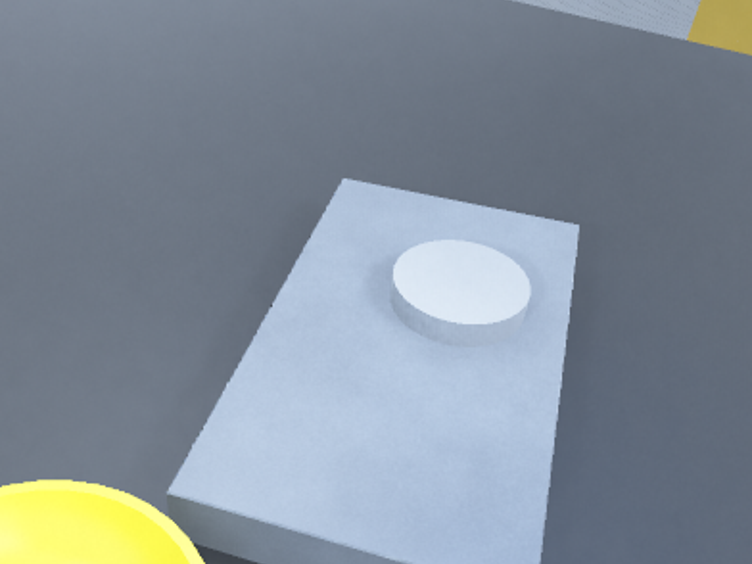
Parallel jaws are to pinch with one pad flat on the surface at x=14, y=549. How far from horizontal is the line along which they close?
About 44°

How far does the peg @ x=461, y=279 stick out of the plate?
About 0.010 meters

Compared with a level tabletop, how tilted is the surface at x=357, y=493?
About 0°

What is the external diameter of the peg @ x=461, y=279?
About 0.045 meters

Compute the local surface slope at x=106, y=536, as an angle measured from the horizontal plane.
About 52°

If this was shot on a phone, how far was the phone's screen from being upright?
About 37°

